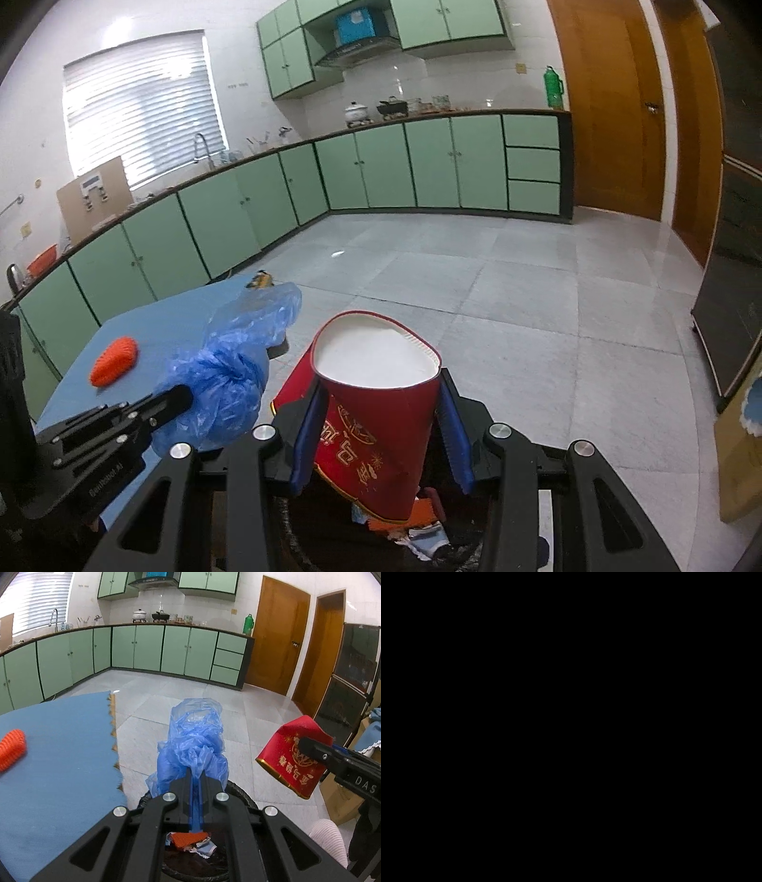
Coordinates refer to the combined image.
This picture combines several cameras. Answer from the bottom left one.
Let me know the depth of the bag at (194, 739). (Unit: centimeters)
I'd say 13.2 cm.
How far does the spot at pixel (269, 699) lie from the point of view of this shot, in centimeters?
Close to 203.8 cm.
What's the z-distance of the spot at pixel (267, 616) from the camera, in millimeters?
Somewhere near 1813 mm.
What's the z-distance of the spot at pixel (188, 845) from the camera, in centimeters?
Depth: 45.2 cm.
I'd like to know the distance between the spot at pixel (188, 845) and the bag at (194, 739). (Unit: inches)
Around 20.7 in.
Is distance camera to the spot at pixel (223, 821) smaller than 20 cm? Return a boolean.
true
